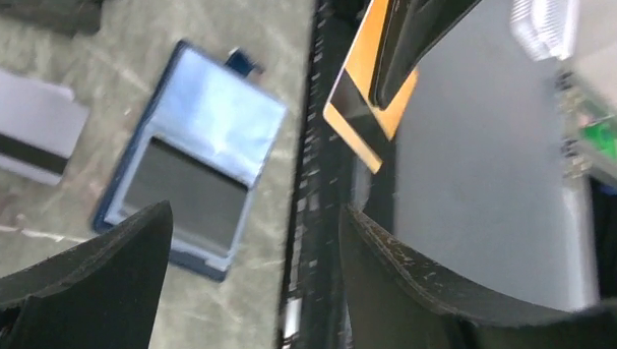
Question: Seen from the camera, which is farther off, pixel [108, 125] or pixel [577, 43]?
Answer: pixel [577, 43]

Question: What's farther from the viewpoint: pixel [452, 11] or pixel [254, 197]?
Answer: pixel [254, 197]

Question: Could you estimate how far pixel [308, 45] is from the camera, in m?
Answer: 0.420

Question: Which is at less depth: pixel [615, 247] or pixel [427, 289]?
Answer: pixel [427, 289]

